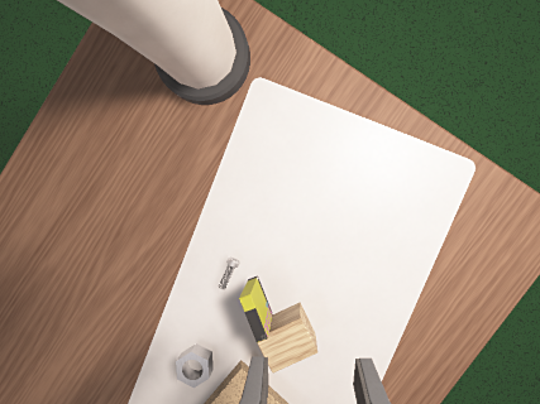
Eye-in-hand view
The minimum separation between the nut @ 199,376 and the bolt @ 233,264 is 7 cm.
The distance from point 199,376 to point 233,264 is 12 cm.
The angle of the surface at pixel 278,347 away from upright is 90 deg.
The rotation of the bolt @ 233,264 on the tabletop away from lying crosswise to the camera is 66 deg.
